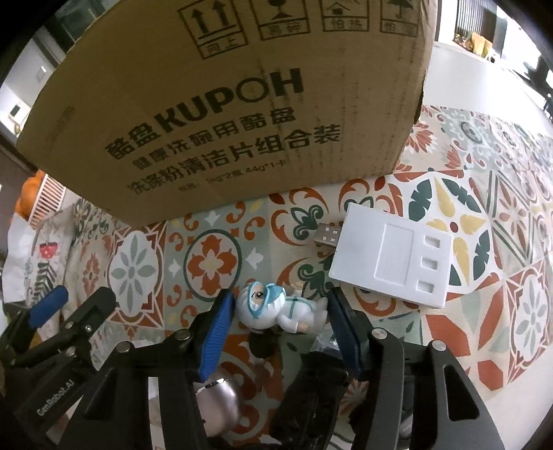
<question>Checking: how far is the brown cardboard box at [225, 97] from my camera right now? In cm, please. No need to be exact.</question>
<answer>It's 7 centimeters away.</answer>
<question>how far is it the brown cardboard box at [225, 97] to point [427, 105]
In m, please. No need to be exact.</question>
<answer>Around 0.23 meters.</answer>
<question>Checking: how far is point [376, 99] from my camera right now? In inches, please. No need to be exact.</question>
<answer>It's roughly 3 inches from the lens.</answer>
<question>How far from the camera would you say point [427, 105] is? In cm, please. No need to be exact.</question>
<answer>It's about 16 centimeters away.</answer>
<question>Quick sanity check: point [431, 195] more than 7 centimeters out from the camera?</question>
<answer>yes</answer>
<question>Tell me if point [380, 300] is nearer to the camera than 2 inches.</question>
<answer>no</answer>
